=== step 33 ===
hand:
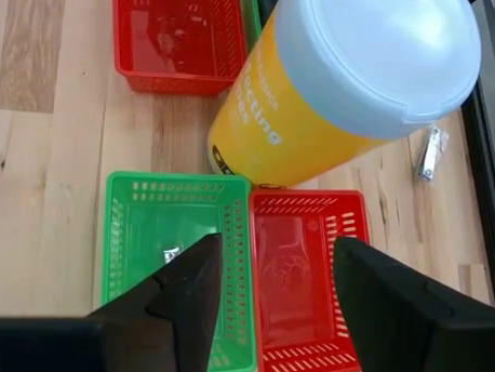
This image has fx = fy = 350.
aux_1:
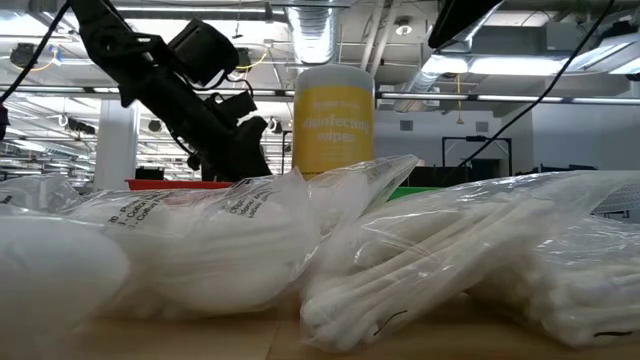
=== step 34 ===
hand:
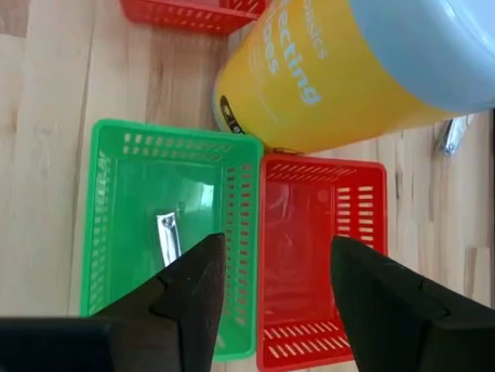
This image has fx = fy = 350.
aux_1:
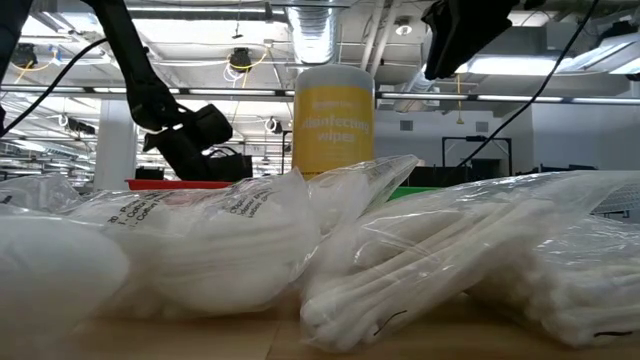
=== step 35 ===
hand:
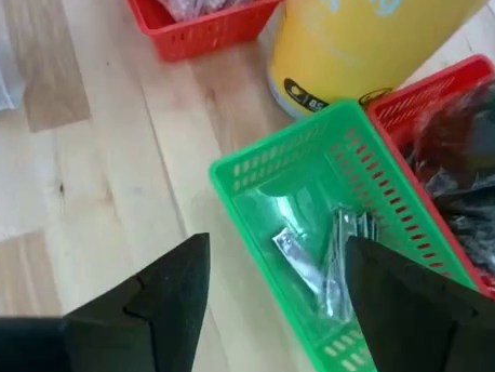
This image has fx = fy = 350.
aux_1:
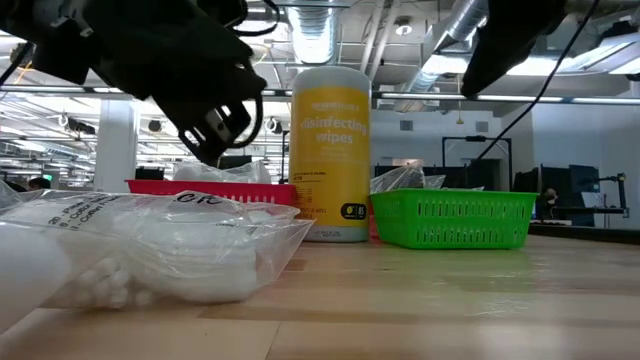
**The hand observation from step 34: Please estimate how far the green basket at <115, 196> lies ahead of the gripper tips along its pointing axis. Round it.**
15 cm forward.

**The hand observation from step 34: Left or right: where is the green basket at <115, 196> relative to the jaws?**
Left, judging by the image.

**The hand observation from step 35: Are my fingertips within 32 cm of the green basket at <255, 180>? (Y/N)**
Y

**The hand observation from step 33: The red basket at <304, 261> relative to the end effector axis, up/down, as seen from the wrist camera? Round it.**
Offset is 14 cm down.

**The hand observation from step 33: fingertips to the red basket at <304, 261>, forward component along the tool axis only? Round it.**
About 21 cm, forward only.

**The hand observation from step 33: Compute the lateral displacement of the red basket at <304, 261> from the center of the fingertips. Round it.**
5 cm to the right, roughly.

